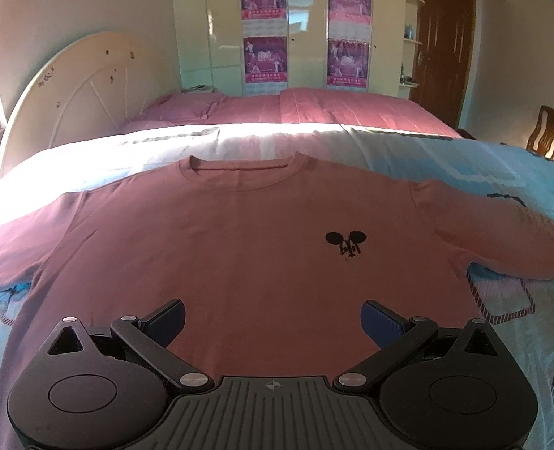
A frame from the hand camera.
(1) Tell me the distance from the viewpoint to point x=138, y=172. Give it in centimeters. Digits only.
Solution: 43.3
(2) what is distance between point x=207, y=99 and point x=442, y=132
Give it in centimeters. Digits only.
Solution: 158.2
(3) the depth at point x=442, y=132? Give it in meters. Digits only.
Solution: 1.210
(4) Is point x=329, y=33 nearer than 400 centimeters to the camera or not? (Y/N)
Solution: Y
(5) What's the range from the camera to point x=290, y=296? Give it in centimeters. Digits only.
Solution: 26.3
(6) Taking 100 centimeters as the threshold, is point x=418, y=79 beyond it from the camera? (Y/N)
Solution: Y
